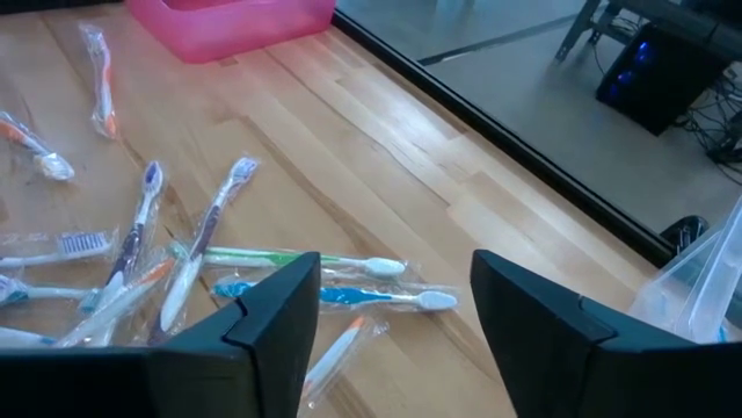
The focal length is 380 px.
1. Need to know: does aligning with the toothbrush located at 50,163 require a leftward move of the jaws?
Yes.
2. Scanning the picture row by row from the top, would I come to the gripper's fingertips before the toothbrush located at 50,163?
No.
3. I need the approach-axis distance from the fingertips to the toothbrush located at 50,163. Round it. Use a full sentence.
Looking down the gripper's axis, the fingertips are behind the toothbrush located at 50,163 by 8 inches.
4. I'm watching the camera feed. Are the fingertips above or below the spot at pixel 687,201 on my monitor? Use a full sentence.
In the frame, the fingertips are below the spot at pixel 687,201.
